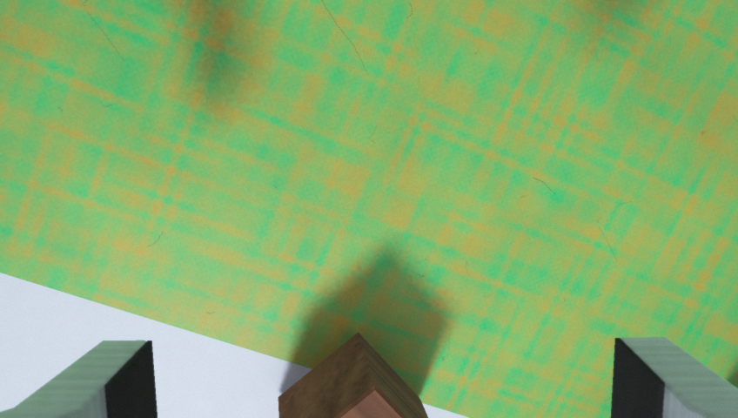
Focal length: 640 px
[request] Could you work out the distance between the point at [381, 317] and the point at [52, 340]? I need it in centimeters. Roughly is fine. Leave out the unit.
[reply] 9
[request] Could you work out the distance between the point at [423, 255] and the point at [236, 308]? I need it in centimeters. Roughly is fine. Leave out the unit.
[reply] 6
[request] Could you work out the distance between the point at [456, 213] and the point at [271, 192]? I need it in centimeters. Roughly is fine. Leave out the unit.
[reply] 5
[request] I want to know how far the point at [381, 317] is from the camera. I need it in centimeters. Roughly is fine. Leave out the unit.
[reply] 19
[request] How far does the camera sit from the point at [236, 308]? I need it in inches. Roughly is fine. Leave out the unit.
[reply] 7
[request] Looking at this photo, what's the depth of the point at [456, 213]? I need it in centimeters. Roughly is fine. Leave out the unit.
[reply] 19
